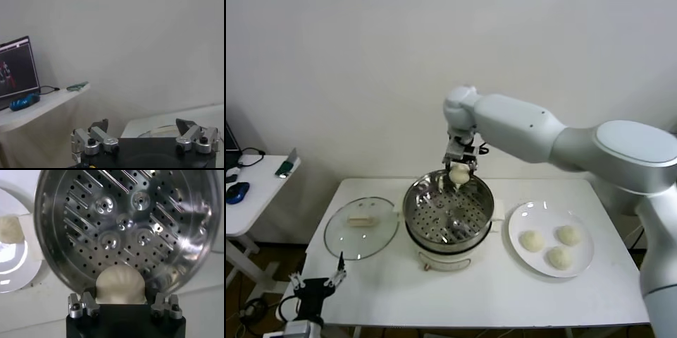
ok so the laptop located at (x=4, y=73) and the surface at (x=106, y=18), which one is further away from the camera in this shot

laptop located at (x=4, y=73)

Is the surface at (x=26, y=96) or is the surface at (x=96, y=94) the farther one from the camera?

surface at (x=96, y=94)

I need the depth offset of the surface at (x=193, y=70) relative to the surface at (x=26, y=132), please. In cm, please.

-38.1

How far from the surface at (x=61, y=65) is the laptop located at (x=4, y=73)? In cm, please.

25.0

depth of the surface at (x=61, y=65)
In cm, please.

82.1

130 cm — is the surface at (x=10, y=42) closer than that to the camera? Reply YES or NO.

YES

